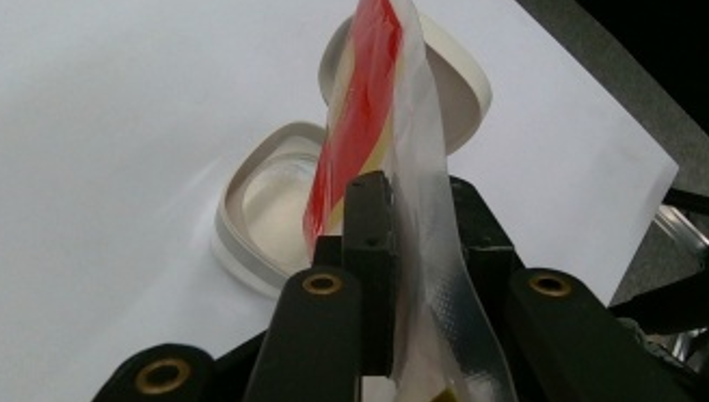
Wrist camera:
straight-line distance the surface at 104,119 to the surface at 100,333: 13.5 centimeters.
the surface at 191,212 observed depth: 30.7 centimeters.
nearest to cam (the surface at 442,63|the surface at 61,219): The surface at 442,63.
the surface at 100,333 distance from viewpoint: 27.4 centimeters.
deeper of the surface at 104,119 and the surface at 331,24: The surface at 331,24.
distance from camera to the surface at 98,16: 32.2 centimeters.
